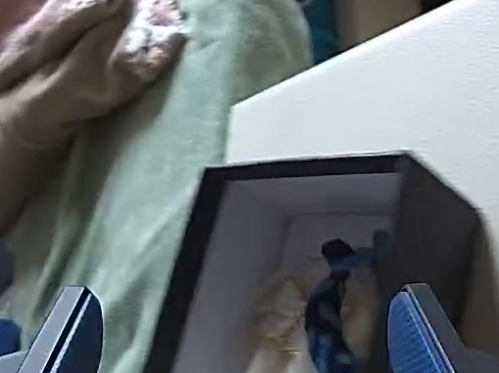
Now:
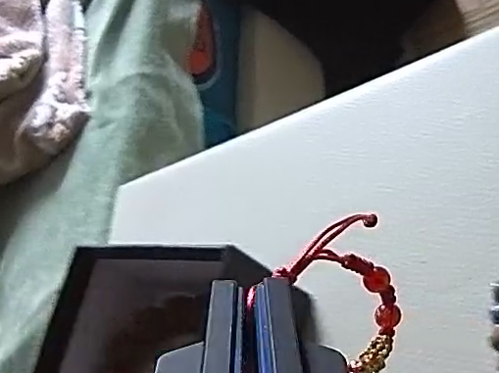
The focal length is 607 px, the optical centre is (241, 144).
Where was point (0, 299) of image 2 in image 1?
[101, 240]
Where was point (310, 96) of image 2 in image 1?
[411, 9]
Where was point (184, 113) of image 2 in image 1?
[290, 29]
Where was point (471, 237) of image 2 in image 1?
out of view
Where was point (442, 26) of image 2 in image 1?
out of view
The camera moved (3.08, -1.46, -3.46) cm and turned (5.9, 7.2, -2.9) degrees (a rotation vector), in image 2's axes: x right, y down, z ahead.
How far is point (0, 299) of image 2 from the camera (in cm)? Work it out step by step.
Same point in image 1: (101, 240)
Lens distortion: too large to triangulate
Estimated depth ~ 42.2 cm
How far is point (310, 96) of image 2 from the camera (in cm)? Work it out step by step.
Same point in image 1: (411, 9)
Lens distortion: too large to triangulate
Estimated depth ~ 77.0 cm
